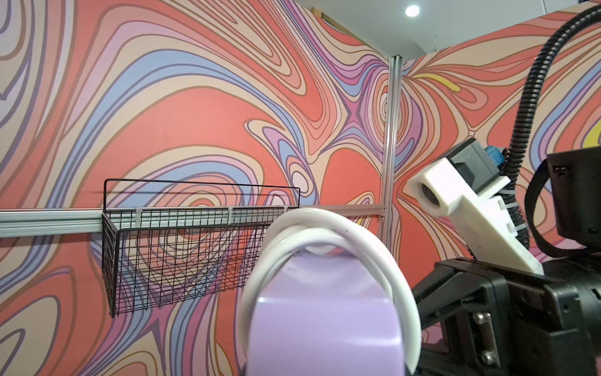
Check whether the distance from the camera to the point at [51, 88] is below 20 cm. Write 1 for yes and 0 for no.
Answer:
0
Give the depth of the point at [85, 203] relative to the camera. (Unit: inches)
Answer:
around 16.6 in
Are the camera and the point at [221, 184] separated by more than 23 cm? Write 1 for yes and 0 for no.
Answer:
1
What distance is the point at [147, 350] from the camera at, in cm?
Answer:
around 48.5 cm
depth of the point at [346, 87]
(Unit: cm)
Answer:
around 78.2 cm
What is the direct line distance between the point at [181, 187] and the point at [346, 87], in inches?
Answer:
around 21.4 in
